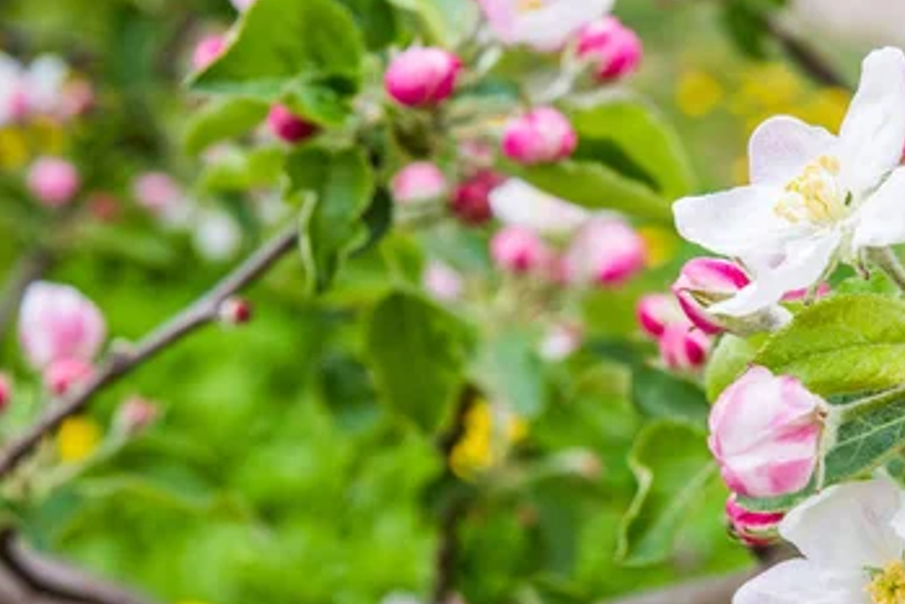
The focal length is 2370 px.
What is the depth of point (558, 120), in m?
0.452
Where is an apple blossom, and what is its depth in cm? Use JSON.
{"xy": [820, 193], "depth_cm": 33.3}
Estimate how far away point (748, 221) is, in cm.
33.8
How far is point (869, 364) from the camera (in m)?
0.315
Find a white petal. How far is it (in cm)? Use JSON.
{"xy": [877, 120], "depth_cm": 32.9}
